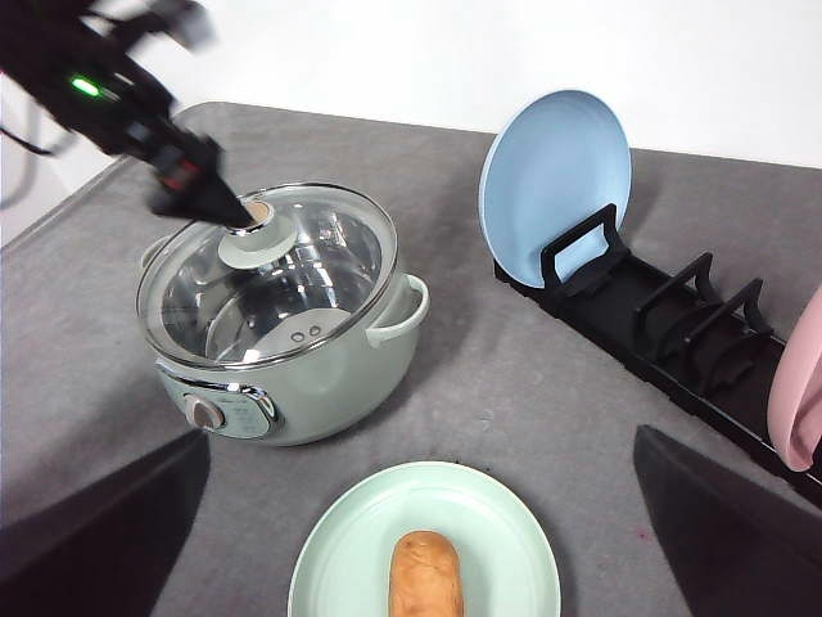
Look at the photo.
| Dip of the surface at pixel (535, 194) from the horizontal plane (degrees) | 70 deg |
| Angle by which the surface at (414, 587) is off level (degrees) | 2 deg |
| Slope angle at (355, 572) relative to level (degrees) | 6 deg |
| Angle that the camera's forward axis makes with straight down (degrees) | 44 deg |
